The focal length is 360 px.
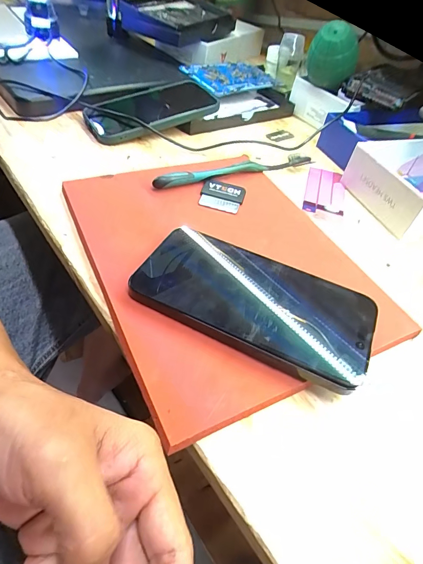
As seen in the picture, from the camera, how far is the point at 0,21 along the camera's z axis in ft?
1.823

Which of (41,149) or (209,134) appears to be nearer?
(41,149)

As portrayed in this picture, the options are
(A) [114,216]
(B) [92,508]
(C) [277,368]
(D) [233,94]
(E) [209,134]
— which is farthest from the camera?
(D) [233,94]

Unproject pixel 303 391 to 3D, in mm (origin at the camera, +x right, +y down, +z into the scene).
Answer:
(56, 67, 217)

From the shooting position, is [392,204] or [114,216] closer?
[114,216]

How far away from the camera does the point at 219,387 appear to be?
0.206m

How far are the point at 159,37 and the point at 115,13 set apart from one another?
0.108m

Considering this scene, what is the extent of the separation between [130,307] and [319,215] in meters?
0.208

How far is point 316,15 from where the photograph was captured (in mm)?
485

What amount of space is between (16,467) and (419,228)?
1.130 feet

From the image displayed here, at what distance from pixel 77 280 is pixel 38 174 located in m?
0.134

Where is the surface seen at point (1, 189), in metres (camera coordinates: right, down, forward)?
(-0.457, -0.202, 0.773)

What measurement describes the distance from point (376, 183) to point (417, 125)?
0.173 meters

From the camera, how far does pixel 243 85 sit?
19.35 inches

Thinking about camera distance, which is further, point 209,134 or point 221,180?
point 209,134

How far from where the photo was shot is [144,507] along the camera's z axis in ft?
0.512

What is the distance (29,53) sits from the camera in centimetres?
44.6

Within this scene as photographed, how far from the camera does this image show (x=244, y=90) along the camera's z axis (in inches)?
19.46

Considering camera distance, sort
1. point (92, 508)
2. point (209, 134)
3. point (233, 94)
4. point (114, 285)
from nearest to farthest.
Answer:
point (92, 508), point (114, 285), point (209, 134), point (233, 94)

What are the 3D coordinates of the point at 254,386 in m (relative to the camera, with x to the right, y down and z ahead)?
(0.025, 0.061, 0.210)

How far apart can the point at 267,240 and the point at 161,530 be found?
0.690 feet

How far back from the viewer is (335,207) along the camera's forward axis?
1.166 feet

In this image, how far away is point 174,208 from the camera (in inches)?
12.05
